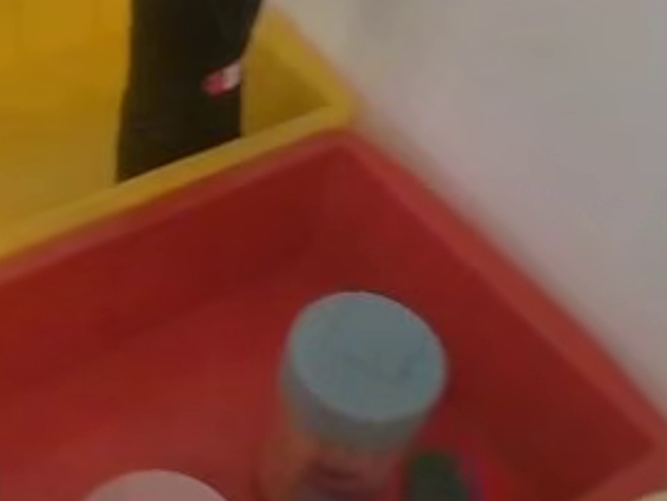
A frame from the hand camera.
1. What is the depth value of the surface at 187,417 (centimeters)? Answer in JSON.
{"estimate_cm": 36.7}
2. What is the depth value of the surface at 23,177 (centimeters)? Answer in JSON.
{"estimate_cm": 43.0}
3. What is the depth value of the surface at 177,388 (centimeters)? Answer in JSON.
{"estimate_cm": 37.5}
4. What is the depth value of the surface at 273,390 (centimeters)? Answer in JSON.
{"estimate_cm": 38.5}
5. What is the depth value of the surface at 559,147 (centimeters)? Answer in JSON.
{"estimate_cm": 35.7}
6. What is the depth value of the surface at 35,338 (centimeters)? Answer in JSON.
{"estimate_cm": 34.2}
